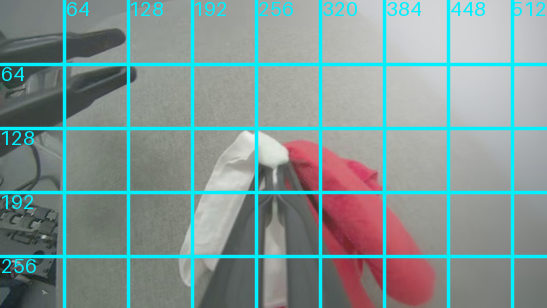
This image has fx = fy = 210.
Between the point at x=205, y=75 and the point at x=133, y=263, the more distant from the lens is the point at x=205, y=75.
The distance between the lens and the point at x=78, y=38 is 0.127 m.
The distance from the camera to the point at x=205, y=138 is 0.228 m.
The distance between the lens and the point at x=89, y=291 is 0.173 m.
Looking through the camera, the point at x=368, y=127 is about 0.249 m away.
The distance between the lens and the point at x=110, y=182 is 0.214 m.
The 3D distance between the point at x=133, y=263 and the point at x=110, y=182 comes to 0.089 m.
